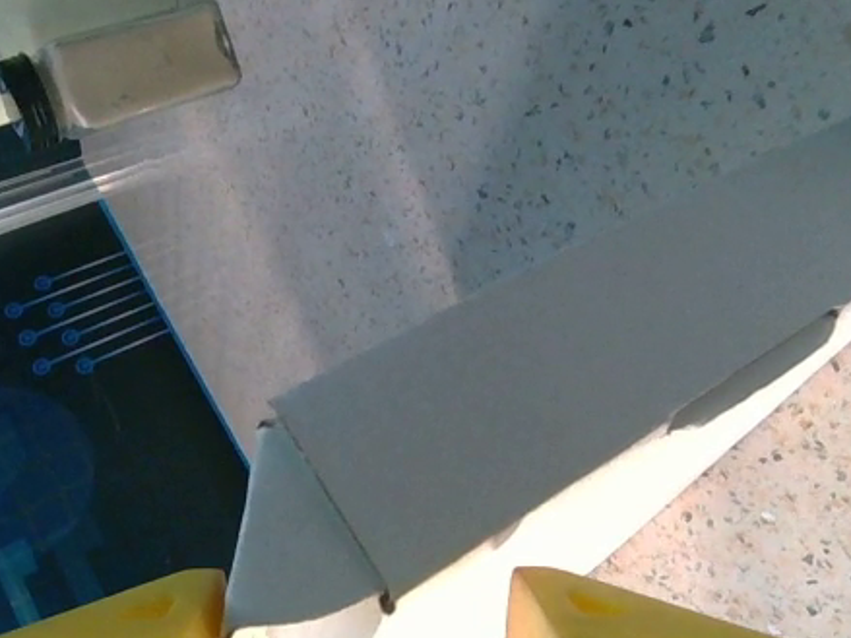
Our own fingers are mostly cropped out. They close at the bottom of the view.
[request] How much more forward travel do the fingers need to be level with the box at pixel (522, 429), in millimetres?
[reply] roughly 13mm
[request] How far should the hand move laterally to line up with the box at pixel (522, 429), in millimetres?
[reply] right by 19mm
